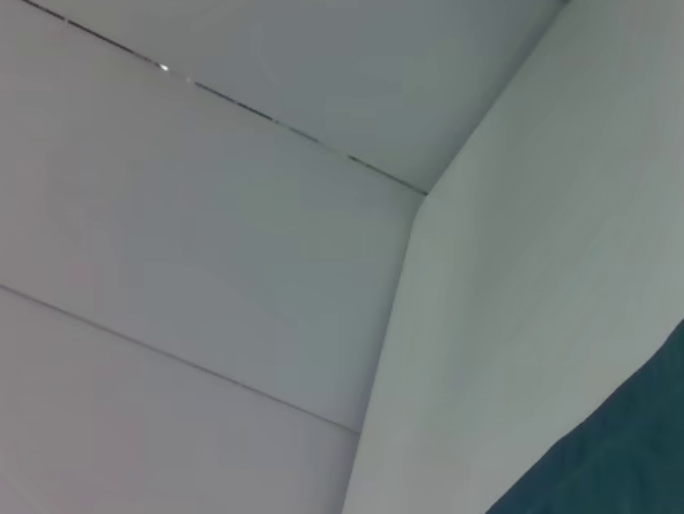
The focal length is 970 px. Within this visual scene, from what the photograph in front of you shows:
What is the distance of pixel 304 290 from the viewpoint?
1203 mm

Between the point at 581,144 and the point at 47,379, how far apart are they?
598 millimetres

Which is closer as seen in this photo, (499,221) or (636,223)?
(636,223)

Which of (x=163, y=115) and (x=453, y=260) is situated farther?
(x=163, y=115)

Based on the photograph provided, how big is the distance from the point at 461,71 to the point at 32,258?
0.537 metres

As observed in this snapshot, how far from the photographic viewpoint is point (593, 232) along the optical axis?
2.321ft

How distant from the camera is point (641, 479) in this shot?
50.3cm

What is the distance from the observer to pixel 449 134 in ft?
4.110

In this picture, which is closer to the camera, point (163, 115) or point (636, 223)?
point (636, 223)

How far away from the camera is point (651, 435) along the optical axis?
0.512 m

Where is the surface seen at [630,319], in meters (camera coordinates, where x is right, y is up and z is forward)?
(0.177, -0.039, 0.590)

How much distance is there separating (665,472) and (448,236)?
654mm

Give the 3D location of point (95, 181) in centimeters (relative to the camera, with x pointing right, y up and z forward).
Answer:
(-29.0, 9.0, 118.2)

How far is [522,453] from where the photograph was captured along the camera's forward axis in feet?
2.175

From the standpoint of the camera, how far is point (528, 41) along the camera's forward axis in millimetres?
1115

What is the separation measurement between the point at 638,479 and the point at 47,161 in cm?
86.2

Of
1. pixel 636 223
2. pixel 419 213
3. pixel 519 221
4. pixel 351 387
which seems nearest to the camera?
pixel 636 223

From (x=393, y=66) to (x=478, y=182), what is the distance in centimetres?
19.9

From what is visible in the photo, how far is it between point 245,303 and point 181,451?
7.81 inches

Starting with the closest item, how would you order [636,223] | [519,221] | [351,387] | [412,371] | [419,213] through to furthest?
[636,223]
[519,221]
[412,371]
[351,387]
[419,213]

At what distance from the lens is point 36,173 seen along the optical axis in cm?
116.1

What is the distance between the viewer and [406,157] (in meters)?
1.300

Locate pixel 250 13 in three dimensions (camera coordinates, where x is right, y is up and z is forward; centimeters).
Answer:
(-11.0, 29.3, 118.3)
